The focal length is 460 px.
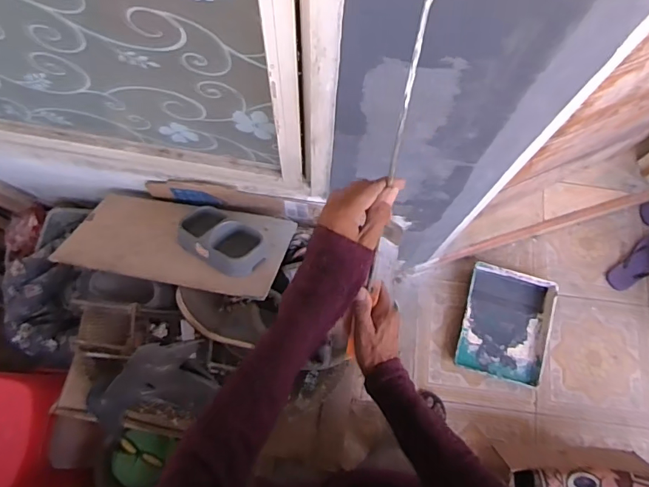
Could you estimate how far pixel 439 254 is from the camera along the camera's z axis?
5.063ft

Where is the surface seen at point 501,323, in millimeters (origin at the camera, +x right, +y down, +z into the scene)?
(596, 269, 1556)

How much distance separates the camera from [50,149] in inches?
41.70

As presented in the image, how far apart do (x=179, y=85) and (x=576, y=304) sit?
144.6 centimetres

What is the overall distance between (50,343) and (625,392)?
1.726m

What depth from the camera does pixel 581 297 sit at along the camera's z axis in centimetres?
158.7

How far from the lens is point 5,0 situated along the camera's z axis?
645 millimetres

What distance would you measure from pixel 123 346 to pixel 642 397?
158.6 centimetres

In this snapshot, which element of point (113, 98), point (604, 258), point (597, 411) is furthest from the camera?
point (604, 258)

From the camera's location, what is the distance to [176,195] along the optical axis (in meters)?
1.080

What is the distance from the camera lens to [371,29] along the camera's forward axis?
53.3 centimetres

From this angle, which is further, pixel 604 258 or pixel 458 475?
pixel 604 258

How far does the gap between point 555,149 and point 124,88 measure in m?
1.037

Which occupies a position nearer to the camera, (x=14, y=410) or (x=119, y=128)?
(x=119, y=128)

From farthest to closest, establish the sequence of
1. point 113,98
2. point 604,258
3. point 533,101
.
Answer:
point 604,258, point 113,98, point 533,101

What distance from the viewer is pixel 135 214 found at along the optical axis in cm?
103.9

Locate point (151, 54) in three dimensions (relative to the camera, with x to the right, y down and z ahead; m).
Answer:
(-0.258, -0.282, 0.689)

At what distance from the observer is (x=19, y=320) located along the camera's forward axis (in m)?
1.181

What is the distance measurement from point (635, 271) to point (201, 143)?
152.5 centimetres

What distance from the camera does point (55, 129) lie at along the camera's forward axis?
3.221ft

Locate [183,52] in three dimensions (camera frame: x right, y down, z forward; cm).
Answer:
(-20.5, -27.8, 67.3)

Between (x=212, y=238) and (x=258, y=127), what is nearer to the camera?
(x=258, y=127)

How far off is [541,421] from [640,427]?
311mm
